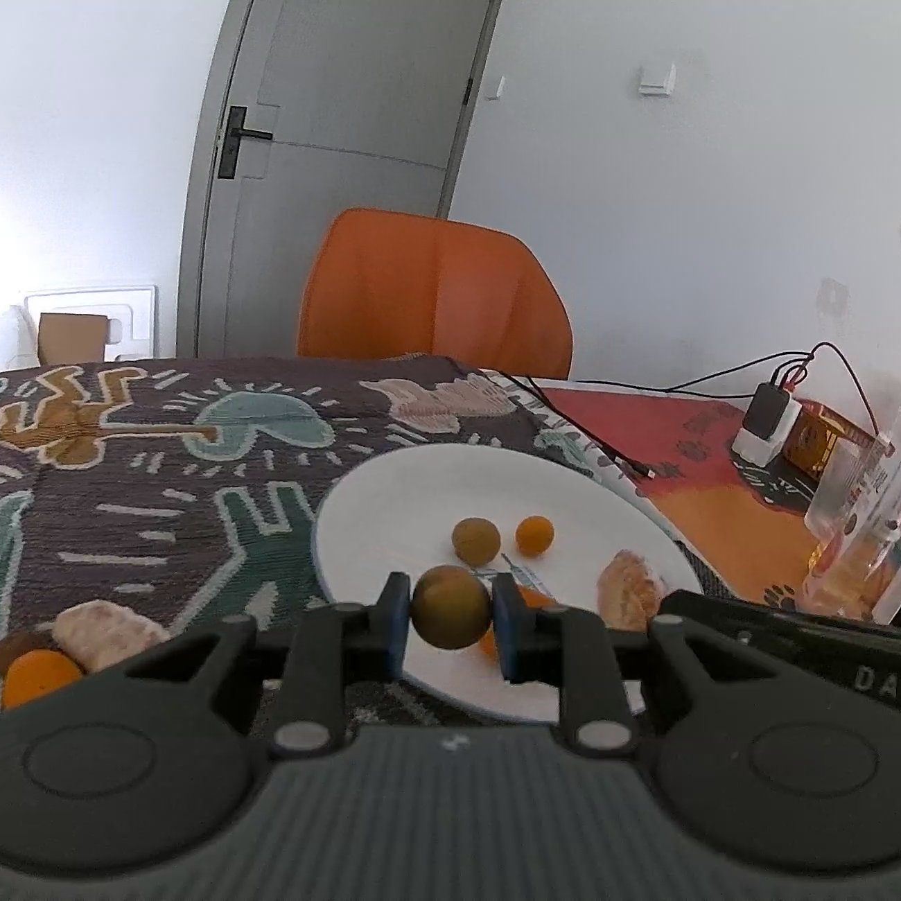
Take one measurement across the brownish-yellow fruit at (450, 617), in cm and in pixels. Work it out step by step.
True size: about 2.2 cm
Opposite edges: (450, 565), (450, 649)
Size in pixels = 649 - 565 = 84 px
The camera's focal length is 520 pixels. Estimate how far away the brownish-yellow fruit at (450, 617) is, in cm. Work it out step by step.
Distance = focal length * true size / size in pixels = 520 * 2.2 / 84 = 13.6 cm
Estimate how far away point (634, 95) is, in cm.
92.3
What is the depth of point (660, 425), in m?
0.61
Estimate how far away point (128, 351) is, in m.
1.38
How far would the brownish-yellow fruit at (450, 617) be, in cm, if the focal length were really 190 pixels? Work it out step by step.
Distance = focal length * true size / size in pixels = 190 * 2.2 / 84 = 5.0 cm
